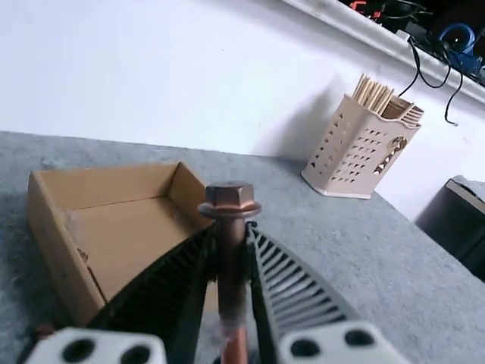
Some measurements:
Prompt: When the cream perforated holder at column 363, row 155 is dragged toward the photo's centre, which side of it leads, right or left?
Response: left

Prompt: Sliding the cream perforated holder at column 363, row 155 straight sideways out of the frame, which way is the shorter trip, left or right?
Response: right

